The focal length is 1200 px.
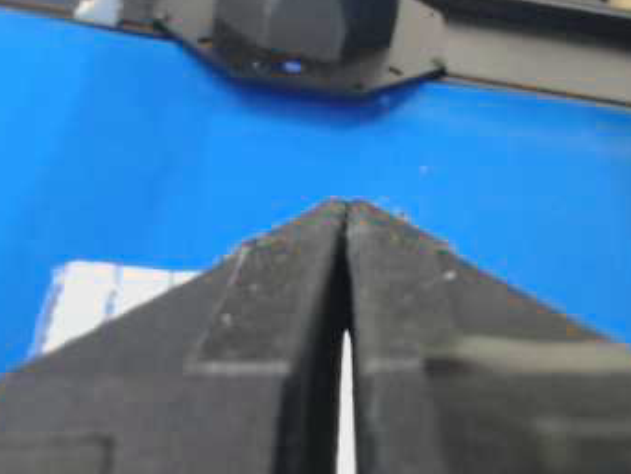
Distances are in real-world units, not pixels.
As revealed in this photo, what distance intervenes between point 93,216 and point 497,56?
39.2cm

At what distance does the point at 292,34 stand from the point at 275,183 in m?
0.133

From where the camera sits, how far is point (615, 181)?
0.765 metres

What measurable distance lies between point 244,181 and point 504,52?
0.313 metres

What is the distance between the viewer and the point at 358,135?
76.9 centimetres

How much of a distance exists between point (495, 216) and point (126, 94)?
24.8 cm

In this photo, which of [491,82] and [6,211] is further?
[491,82]

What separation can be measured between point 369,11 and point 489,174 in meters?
0.139

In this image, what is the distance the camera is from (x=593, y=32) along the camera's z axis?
3.203 ft

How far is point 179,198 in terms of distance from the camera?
67.7 centimetres

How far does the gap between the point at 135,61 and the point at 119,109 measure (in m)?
0.069

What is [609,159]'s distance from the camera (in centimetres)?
79.0

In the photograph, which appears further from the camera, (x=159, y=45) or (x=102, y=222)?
(x=159, y=45)

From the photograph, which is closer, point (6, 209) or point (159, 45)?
point (6, 209)

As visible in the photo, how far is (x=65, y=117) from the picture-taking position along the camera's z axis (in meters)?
0.735

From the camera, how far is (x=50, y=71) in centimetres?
78.0

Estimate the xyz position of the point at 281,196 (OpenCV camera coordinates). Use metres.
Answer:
(-0.020, -0.024, 0.694)

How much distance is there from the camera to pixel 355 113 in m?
0.792

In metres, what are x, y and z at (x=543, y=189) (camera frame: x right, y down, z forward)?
(0.142, -0.030, 0.745)

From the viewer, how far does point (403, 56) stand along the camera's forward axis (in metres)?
0.835

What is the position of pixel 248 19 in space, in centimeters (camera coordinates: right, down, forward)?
(-4.5, -14.6, 79.8)
